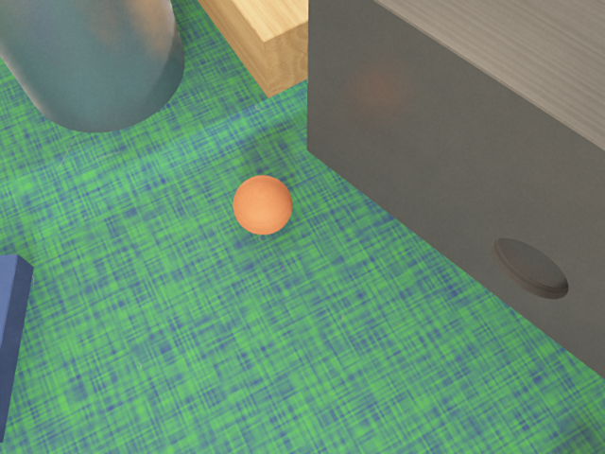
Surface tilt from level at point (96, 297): 0 degrees
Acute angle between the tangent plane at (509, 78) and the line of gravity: 89 degrees
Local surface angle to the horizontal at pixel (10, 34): 90 degrees
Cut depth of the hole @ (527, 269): 0.6cm
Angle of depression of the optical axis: 66 degrees
